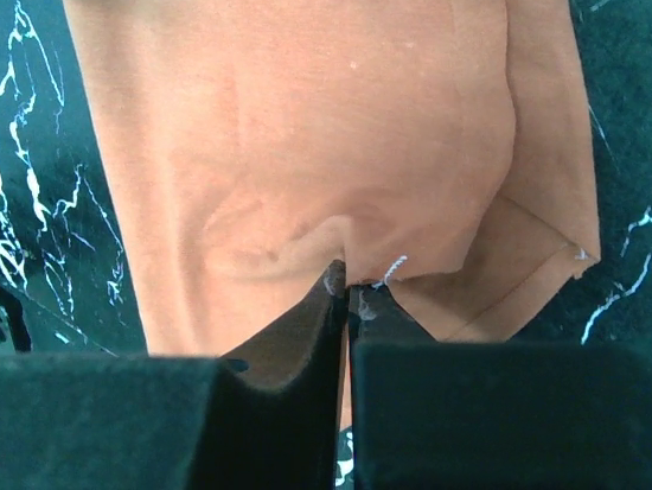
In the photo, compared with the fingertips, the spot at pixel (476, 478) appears lower.
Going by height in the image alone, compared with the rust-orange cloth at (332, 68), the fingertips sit lower.
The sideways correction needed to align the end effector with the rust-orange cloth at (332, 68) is 4 millimeters to the left.
